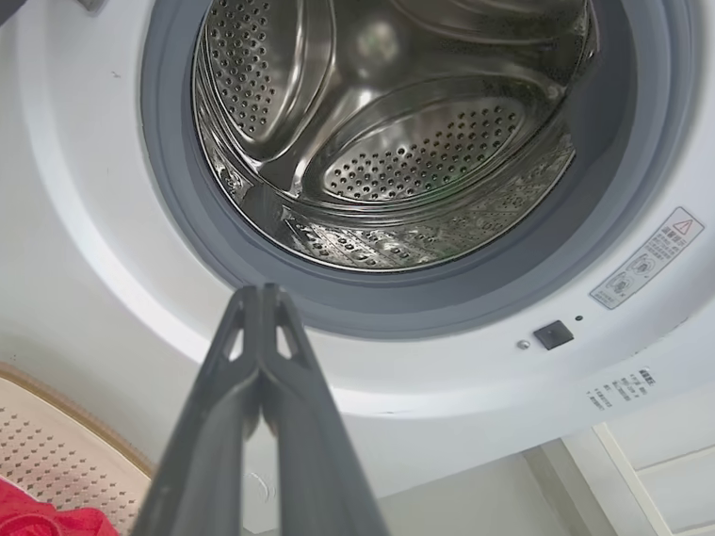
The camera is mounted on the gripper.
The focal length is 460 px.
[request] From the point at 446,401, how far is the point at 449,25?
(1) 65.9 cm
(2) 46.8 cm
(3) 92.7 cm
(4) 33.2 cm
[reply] (2) 46.8 cm
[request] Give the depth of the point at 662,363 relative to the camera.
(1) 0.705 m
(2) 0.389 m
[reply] (2) 0.389 m
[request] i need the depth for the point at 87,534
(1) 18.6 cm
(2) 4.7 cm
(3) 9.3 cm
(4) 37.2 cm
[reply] (4) 37.2 cm
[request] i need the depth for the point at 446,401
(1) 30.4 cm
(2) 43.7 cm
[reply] (2) 43.7 cm
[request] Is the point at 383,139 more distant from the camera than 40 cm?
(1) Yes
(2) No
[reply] (1) Yes
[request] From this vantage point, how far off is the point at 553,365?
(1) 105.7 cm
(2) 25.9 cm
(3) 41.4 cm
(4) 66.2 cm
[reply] (3) 41.4 cm
